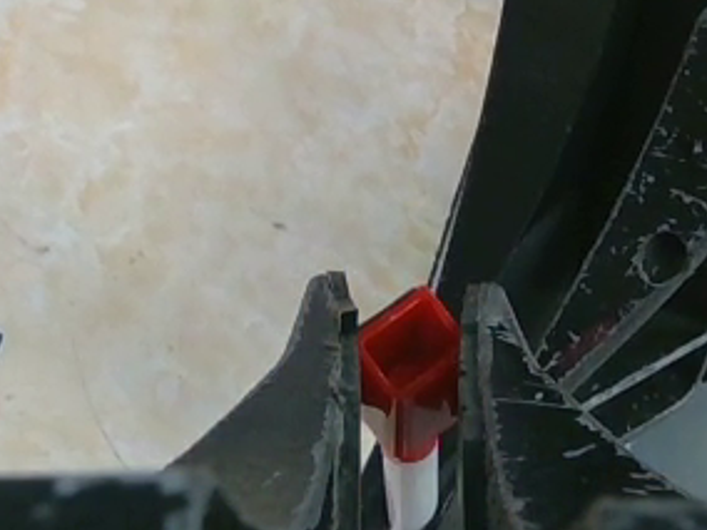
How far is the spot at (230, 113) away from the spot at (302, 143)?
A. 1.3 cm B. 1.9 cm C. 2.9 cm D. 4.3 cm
D
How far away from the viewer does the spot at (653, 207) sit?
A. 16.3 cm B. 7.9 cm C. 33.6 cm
A
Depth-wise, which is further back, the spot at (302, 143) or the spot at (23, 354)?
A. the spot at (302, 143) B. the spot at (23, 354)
A
